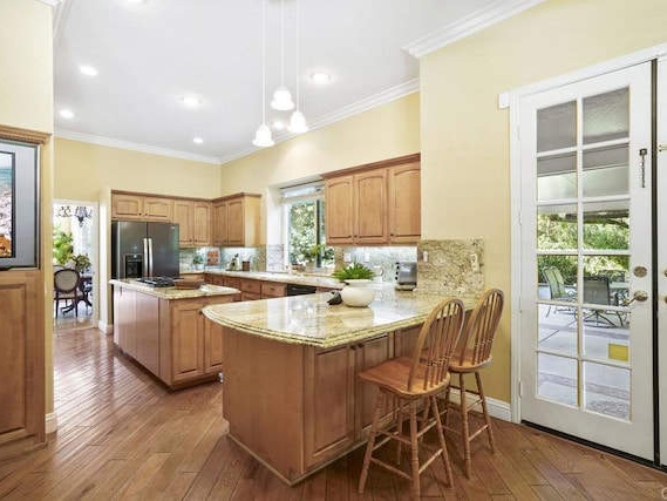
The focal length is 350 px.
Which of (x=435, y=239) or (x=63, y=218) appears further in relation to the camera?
(x=63, y=218)

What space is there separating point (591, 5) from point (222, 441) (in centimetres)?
380

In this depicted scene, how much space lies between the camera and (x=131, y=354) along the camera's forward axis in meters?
4.06

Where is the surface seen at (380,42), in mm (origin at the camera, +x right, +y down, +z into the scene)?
(417, -1827, 3052)

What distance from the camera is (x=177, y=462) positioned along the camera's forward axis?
7.13ft

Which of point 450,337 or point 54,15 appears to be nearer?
point 450,337

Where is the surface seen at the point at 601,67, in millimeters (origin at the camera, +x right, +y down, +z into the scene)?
(1732, -1178, 2189)

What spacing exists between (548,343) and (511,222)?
35.6 inches

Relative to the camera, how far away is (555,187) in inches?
95.3

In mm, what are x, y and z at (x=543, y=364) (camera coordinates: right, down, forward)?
(1521, 823, 2471)

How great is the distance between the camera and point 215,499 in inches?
72.5

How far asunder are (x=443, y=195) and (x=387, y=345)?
4.64 ft

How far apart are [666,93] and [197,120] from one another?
495 cm

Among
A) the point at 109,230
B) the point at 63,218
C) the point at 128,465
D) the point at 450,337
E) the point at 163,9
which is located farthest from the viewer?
the point at 63,218

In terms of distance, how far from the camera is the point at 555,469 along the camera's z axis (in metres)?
2.03

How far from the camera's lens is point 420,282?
316 centimetres

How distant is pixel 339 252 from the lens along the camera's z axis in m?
4.78

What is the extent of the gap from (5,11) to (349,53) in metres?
2.48

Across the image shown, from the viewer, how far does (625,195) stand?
2128 millimetres

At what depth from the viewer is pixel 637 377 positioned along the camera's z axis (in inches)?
81.6

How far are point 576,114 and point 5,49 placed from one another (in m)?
3.83

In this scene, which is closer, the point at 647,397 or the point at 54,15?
the point at 647,397

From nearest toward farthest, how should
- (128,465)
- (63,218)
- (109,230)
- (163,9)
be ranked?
(128,465) < (163,9) < (109,230) < (63,218)
